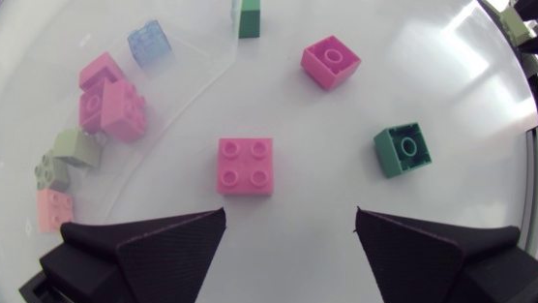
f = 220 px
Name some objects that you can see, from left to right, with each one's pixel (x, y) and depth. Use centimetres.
1. blue translucent toy brick: [148, 45], 15.2 cm
2. pink toy brick: [245, 166], 11.7 cm
3. dark green toy brick: [250, 18], 14.6 cm
4. pink toy brick: [328, 61], 14.3 cm
5. dark green toy brick: [401, 149], 13.2 cm

